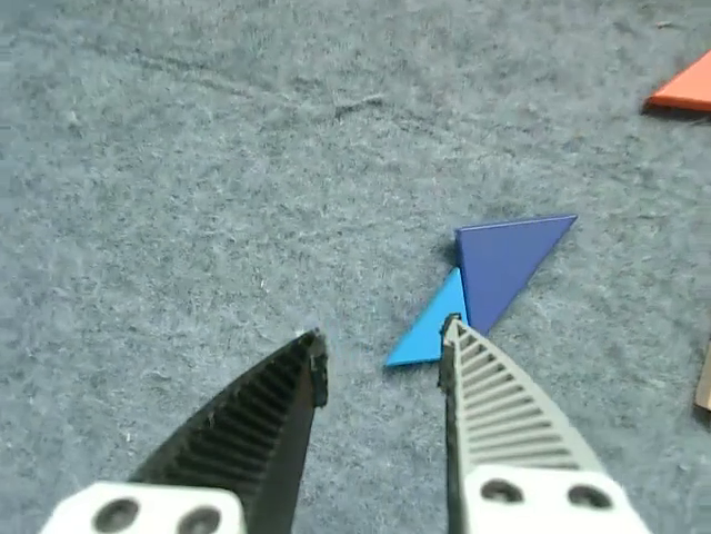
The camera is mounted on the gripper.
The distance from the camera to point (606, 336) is 0.200 m.
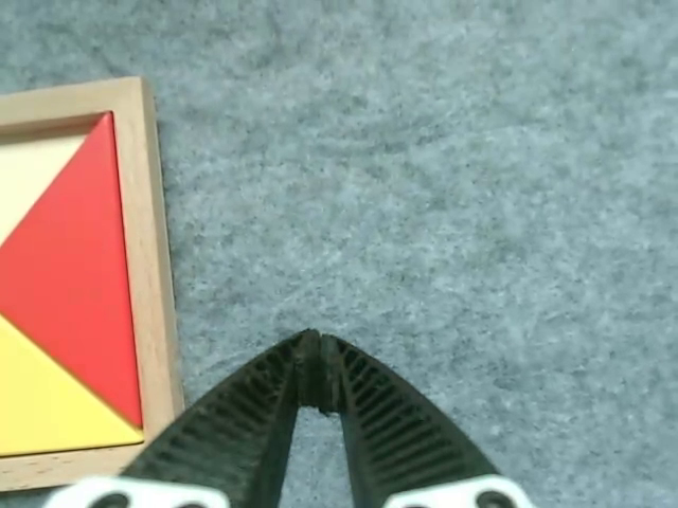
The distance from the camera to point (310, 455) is 0.147 m.
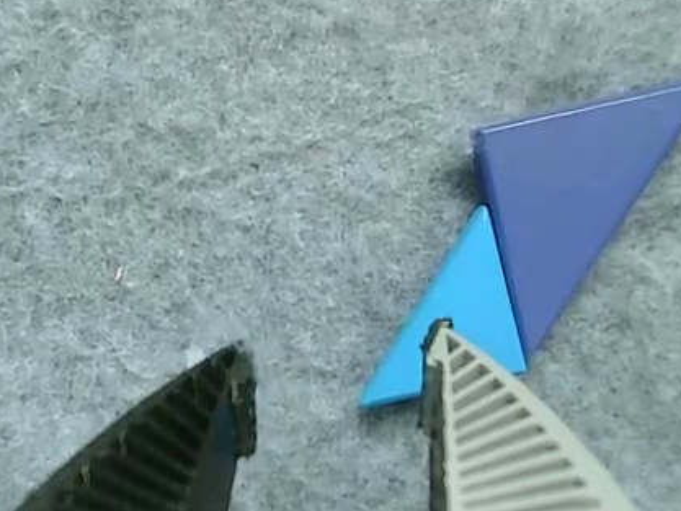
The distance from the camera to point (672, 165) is 0.157 m.
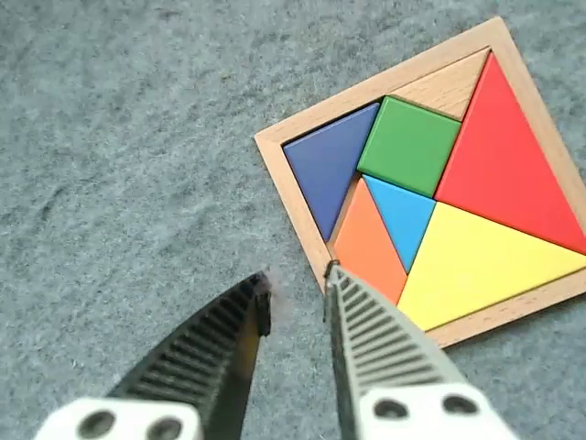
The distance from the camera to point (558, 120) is 0.184 m.
